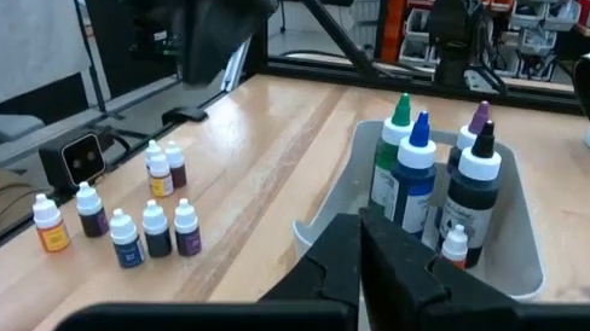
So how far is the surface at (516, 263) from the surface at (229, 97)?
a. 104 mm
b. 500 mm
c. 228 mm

b

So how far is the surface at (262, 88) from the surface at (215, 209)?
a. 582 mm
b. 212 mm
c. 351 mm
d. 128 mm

c

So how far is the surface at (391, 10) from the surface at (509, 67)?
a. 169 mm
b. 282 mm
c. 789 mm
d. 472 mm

c

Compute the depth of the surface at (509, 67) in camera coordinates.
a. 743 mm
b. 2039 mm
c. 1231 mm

b

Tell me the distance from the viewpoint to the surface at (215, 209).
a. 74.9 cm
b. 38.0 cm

b

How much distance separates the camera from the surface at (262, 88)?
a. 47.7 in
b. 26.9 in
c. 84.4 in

b

